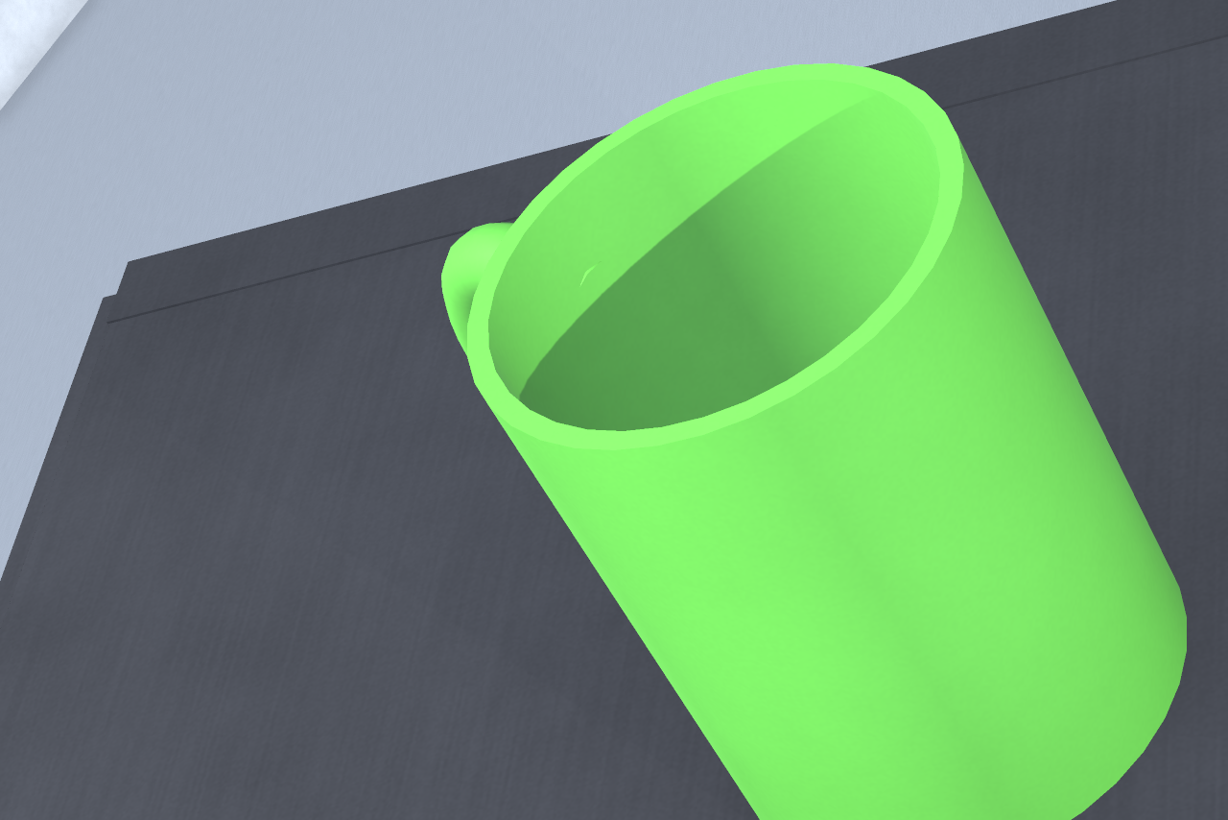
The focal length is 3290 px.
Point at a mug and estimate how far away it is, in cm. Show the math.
Pixel: (854, 502)
Edges: (610, 590), (1068, 361)
Apparent size = sqrt((1068 - 610)^2 + (590 - 361)^2) = 512 px
Physical size: about 6.4 cm
Distance from the camera = focal length * physical size / apparent size = 3290 * 6.4 / 512 = 41.1 cm
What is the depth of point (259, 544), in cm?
54.5
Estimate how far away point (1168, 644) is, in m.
0.43
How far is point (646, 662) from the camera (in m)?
0.48
